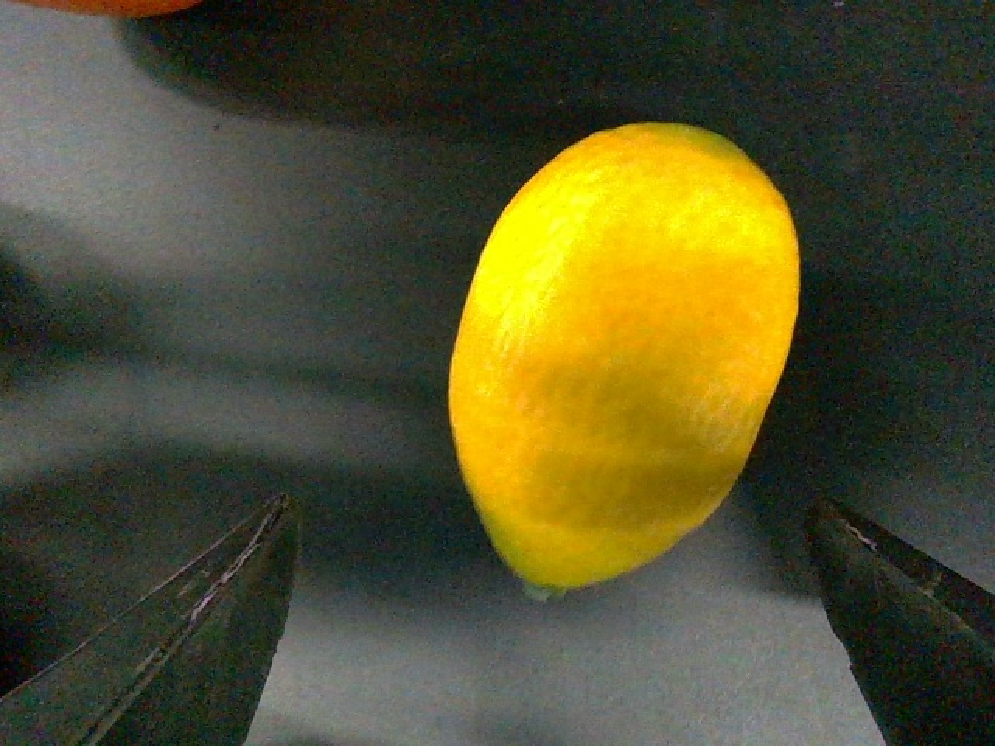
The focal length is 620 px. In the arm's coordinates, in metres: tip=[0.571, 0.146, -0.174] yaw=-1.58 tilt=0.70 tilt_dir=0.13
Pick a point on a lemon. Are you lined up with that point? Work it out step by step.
Lemon: at (627, 348)
Going straight down, the gripper lands at: (546, 519)
Offset right in the picture ≈ 0.012 m
Offset up in the picture ≈ 0.024 m
Picture right, in the arm's axes = (cos(yaw), sin(yaw)) = (cos(-1.58), sin(-1.58)) = (-0.009, -1.000)
Picture up, in the arm's axes = (-sin(yaw), cos(yaw)) = (1.000, -0.009)
Move = offset right × picture right + offset up × picture up = 0.012 × (-0.009, -1.000) + 0.024 × (1.000, -0.009) = (0.024, -0.012) m
New position = tip + move = (0.571, 0.146) + (0.024, -0.012) = (0.595, 0.134) m
Length of the move = √(0.024² + (-0.012)²) = 0.027 m
Lined up (within 0.02 m)? 0.027 ≥ 0.02, so no
